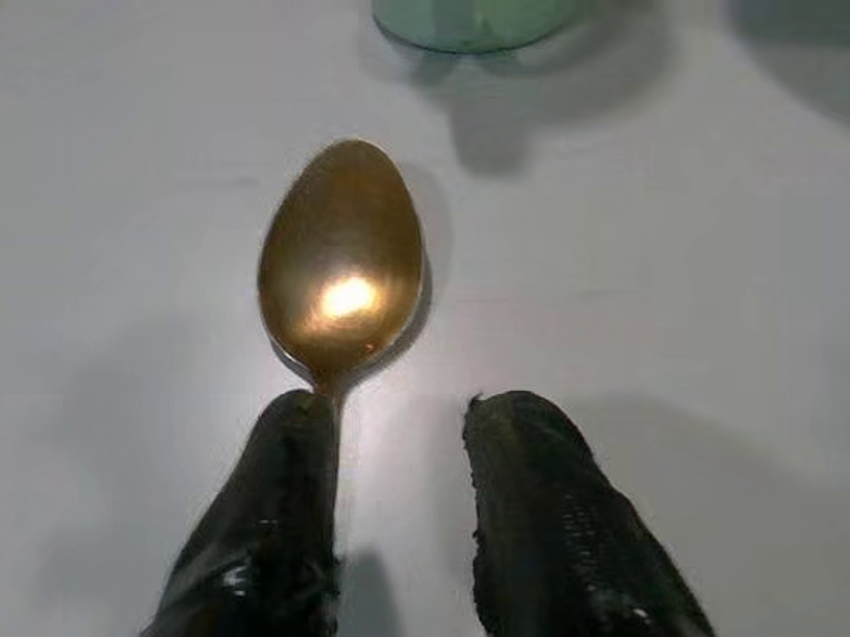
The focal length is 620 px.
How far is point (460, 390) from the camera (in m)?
0.126
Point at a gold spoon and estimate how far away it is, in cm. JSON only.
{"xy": [343, 253], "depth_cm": 14.3}
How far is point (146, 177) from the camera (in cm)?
17.3
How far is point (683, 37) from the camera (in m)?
0.175
